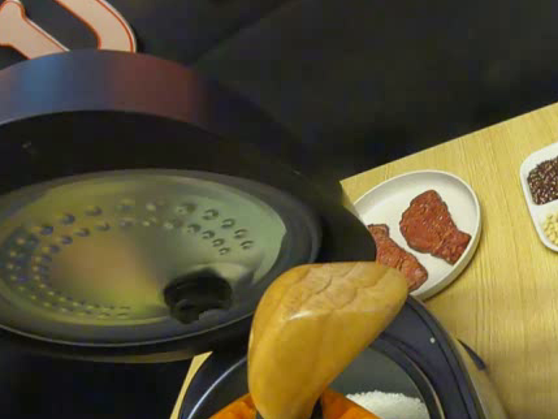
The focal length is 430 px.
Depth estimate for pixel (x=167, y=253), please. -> 0.182 metres
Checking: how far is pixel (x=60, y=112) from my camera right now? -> 0.087 metres
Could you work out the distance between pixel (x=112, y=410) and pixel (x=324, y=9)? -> 1.104 metres
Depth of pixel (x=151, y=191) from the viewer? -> 0.145 metres
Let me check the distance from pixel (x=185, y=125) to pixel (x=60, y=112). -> 0.032 metres
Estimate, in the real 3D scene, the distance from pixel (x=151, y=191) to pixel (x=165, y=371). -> 1.031 metres
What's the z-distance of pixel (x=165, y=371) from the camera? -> 1.009 metres
